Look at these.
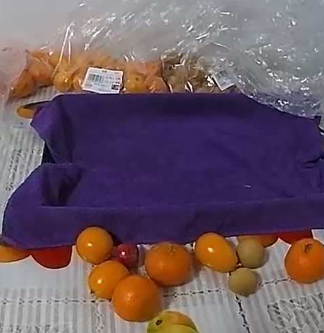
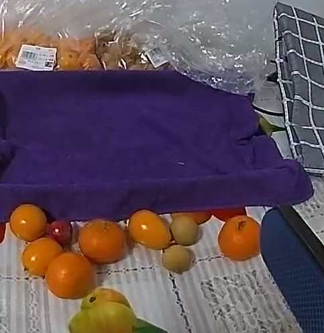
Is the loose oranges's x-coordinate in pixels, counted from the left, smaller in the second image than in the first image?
yes
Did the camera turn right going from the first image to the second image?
yes
